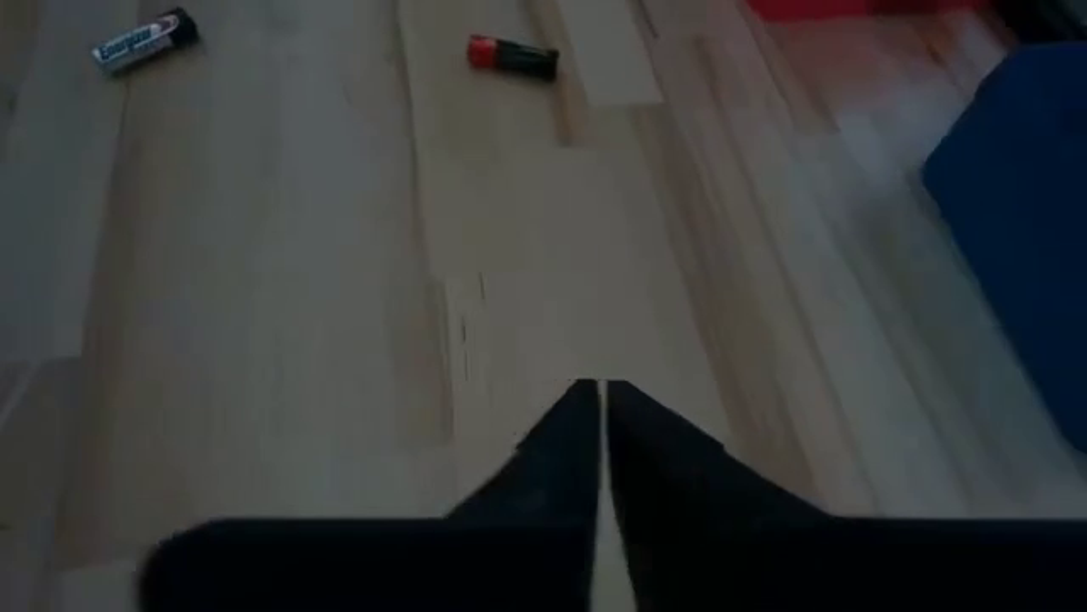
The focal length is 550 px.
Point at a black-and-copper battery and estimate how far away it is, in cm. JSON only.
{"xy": [496, 53], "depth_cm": 28.9}
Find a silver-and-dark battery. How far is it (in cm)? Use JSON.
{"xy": [167, 34], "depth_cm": 27.2}
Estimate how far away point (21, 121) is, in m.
0.256
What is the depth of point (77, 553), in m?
0.185
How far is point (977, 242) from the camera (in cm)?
26.8
